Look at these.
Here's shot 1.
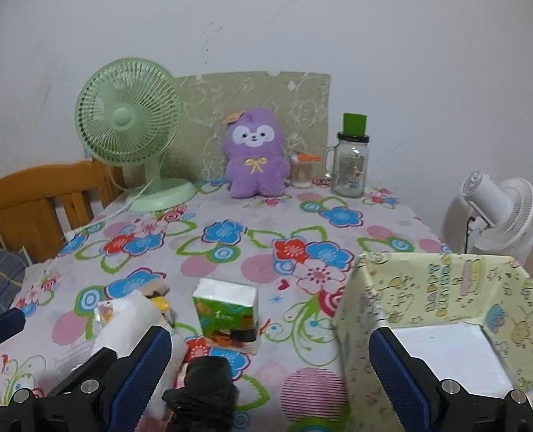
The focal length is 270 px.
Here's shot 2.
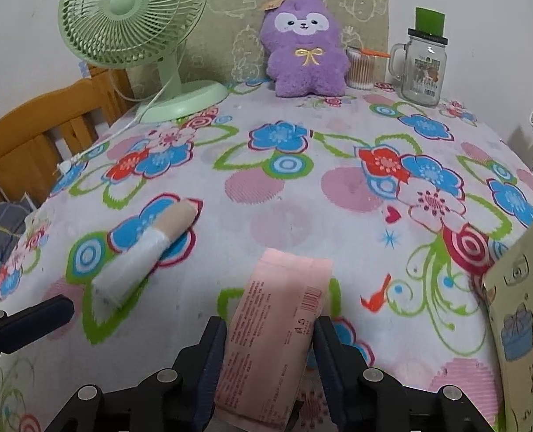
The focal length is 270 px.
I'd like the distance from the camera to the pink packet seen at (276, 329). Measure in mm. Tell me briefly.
Depth: 113 millimetres.
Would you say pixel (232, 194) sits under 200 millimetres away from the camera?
No.
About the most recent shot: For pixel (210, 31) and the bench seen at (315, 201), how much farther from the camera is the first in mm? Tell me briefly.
Approximately 236 millimetres.
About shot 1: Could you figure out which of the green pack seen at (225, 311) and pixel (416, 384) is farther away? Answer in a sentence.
The green pack seen at (225, 311) is the more distant one.
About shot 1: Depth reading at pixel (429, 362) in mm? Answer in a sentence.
It's roughly 199 millimetres from the lens.
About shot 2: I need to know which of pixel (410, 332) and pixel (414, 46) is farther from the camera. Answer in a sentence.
Pixel (414, 46) is further away.
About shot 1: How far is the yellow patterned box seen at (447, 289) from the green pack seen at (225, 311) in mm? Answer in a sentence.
My estimate is 212 millimetres.
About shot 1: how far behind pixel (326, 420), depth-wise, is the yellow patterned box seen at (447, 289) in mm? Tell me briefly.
Roughly 47 millimetres farther from the camera.
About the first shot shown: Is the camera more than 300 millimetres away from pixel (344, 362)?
No.
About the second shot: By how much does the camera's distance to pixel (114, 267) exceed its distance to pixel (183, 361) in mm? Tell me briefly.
Something like 85 millimetres.
